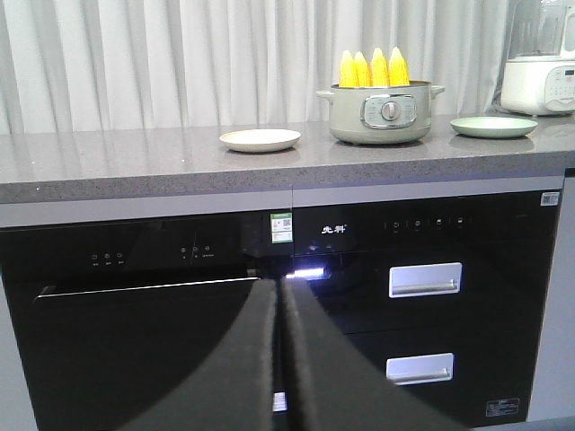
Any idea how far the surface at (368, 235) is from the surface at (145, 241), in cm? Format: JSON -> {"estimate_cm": 46.3}
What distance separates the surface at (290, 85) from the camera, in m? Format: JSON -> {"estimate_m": 1.470}
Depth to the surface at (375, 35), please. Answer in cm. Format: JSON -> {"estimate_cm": 144.1}
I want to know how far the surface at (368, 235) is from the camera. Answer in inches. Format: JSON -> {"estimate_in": 37.4}
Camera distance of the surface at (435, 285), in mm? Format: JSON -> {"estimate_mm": 1005}
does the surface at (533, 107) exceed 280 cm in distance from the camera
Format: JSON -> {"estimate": false}
